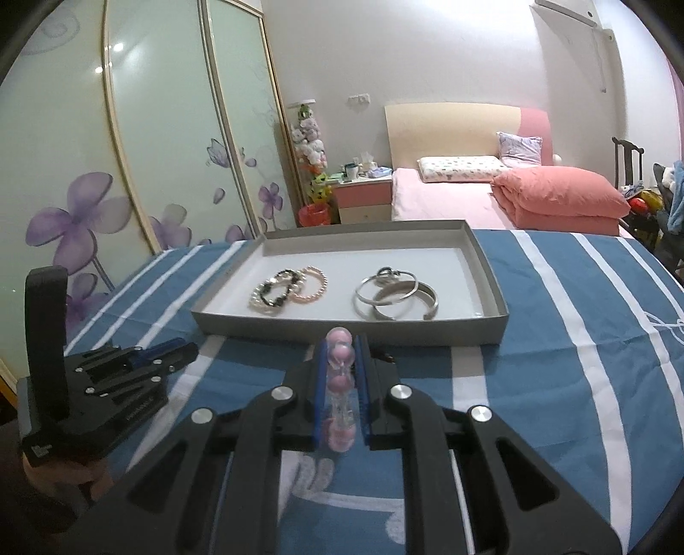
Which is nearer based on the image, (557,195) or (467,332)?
(467,332)

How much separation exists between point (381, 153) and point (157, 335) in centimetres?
214.9

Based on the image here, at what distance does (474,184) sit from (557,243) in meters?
1.416

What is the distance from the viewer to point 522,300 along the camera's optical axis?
235 millimetres

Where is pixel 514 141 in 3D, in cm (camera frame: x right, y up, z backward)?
(136.5, 108.2, -152.4)

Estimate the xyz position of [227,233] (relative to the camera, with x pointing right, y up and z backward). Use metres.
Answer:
(-0.670, 0.266, -1.432)

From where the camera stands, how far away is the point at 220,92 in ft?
3.801

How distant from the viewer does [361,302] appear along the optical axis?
0.931 ft

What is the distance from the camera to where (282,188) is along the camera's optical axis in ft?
6.685

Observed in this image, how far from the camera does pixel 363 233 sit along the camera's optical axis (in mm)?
386

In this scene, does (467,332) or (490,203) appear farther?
(490,203)

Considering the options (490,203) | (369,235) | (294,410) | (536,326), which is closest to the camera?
(294,410)

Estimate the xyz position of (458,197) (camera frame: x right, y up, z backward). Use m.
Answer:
(0.664, 0.457, -1.328)

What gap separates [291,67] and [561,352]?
2.511m

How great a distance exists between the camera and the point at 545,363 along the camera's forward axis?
166 millimetres

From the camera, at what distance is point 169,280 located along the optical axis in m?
0.429

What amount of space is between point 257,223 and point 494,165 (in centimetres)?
169.7

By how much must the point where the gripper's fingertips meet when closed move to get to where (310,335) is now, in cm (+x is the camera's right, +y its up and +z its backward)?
(-2.9, -1.5, -10.5)

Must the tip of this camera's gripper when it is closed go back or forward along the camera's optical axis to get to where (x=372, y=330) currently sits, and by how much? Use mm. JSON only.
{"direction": "forward", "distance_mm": 84}

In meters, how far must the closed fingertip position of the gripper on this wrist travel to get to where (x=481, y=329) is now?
0.130

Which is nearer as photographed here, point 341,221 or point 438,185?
point 438,185

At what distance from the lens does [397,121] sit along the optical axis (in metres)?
1.796

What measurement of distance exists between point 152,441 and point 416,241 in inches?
15.90

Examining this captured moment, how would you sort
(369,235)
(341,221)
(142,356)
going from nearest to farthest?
(142,356) < (369,235) < (341,221)

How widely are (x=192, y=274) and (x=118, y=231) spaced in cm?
64.0

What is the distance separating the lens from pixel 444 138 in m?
1.773

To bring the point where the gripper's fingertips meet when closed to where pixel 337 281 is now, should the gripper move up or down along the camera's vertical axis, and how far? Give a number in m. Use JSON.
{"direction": "up", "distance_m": 0.033}
